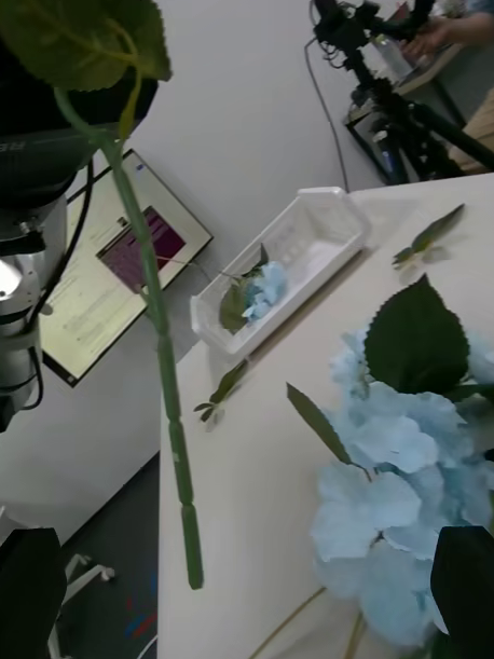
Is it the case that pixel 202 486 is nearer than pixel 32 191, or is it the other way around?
pixel 32 191

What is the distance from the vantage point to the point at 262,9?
2.198 metres

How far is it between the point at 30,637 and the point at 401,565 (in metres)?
0.196

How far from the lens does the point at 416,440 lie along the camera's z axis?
25.9 centimetres

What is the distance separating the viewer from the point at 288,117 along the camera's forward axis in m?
2.376

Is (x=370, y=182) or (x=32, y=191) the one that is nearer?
(x=32, y=191)

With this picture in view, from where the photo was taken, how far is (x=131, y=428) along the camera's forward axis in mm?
2684

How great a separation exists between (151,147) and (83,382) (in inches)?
55.64

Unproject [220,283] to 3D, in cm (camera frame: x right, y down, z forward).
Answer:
(-6.3, -10.9, 100.0)

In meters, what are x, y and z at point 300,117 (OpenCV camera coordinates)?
(0.300, -1.199, 2.387)

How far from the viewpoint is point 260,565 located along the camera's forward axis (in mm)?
419

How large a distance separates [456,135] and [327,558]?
1.230 meters

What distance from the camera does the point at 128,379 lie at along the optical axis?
2572 mm

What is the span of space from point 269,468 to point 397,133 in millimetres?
946

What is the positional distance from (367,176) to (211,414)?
88.00 inches

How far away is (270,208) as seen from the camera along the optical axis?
8.159 feet

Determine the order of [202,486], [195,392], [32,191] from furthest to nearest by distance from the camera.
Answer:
[195,392], [202,486], [32,191]

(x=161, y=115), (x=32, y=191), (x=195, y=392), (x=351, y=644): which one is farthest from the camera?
(x=161, y=115)

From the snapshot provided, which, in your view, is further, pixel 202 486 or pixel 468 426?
pixel 202 486

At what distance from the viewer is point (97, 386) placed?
2.552 meters

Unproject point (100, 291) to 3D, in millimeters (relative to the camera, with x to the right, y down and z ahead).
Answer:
(-720, -186, 2072)

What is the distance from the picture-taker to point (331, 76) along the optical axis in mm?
2370

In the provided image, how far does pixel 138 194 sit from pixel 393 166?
145.5cm
